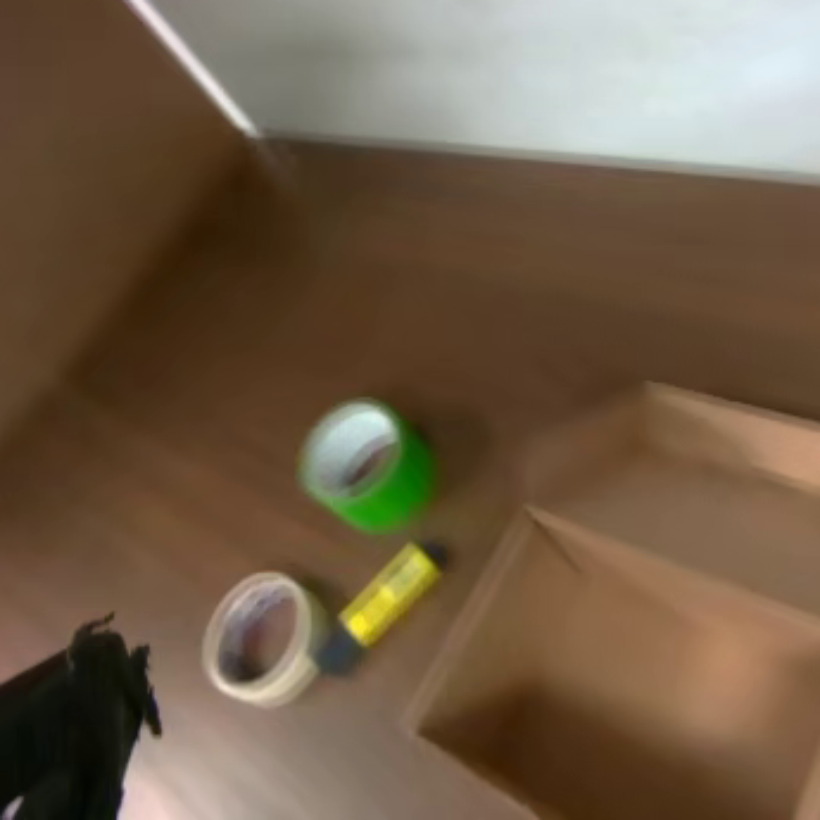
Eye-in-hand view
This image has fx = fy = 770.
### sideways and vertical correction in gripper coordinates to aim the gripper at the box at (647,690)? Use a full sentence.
In the gripper frame, pointing the fingers straight at the box at (647,690) calls for a shift of 7.6 centimeters right and 28.0 centimeters down.

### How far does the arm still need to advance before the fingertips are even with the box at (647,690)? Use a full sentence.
The remaining forward travel before the fingers are even with the box at (647,690) is 27.0 centimeters.

